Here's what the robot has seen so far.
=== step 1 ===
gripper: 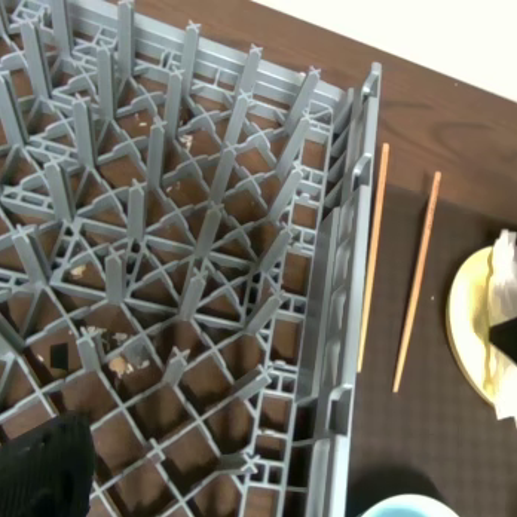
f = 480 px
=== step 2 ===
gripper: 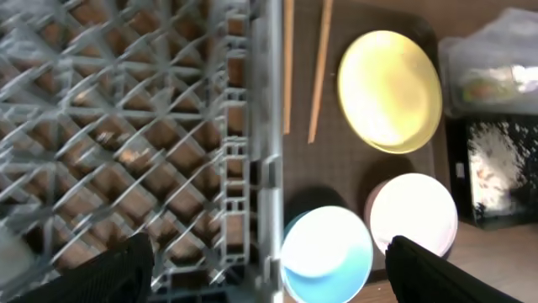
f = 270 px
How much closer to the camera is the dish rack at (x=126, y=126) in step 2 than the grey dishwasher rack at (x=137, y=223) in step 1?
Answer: 64 millimetres
